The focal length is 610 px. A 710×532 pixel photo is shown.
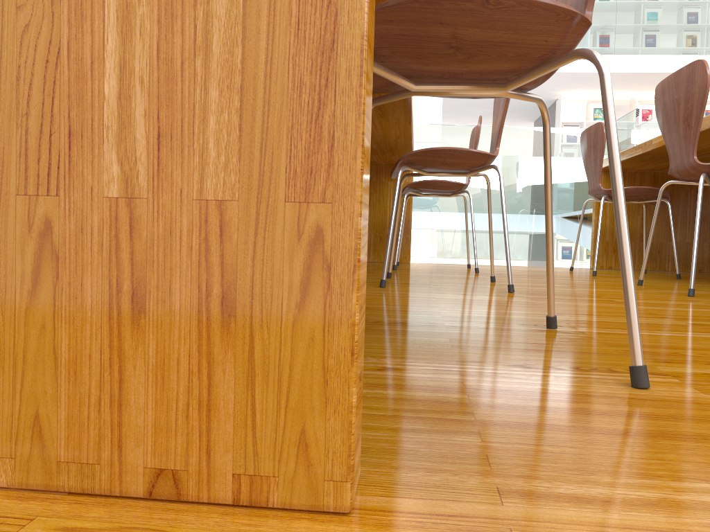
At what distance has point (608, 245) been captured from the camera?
11.4ft

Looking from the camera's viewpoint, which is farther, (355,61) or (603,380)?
(603,380)

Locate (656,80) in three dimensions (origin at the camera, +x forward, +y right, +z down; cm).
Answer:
(815, 400, -247)

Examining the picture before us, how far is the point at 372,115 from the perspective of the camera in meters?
2.09

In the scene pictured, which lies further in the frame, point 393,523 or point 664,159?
point 664,159

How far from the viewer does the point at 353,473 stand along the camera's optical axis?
0.32 metres

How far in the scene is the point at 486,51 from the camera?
2.32 ft

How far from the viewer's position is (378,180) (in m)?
3.43

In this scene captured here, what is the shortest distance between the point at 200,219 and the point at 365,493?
0.58 feet

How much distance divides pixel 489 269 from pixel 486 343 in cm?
228

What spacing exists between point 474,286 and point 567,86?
769cm

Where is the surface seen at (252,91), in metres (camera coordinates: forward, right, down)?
(0.31, -0.05, -0.09)

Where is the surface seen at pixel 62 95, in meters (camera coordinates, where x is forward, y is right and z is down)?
(0.32, -0.15, -0.09)

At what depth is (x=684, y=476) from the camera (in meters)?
0.39

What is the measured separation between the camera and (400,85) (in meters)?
0.80

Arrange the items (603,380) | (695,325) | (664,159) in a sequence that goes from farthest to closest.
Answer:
(664,159)
(695,325)
(603,380)

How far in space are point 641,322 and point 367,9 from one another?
1021 mm

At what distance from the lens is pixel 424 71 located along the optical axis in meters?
0.79

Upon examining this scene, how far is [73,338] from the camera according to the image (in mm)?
327

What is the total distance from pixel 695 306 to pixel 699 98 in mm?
692

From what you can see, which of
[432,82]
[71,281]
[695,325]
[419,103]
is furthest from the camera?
[419,103]

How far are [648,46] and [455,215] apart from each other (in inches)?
235

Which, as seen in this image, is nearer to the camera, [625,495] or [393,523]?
[393,523]
